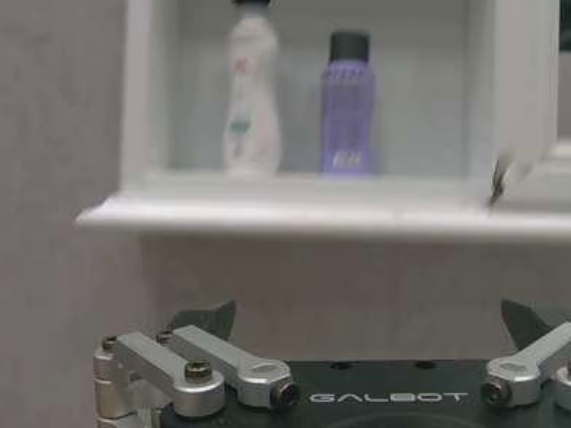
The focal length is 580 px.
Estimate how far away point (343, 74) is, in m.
0.466
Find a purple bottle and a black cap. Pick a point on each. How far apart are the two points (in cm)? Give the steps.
Purple bottle: pixel (348, 85), depth: about 46.4 cm
Black cap: pixel (348, 44), depth: about 47.1 cm
Difference across the image: about 3.5 cm
Depth difference = 47.1 - 46.4 = 0.7 cm
Distance = sqrt(difference across the image^2 + depth difference^2) = sqrt(3.5^2 + 0.7^2) = 3.6 cm
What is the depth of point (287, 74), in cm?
53.4
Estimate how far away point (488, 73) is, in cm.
44.9
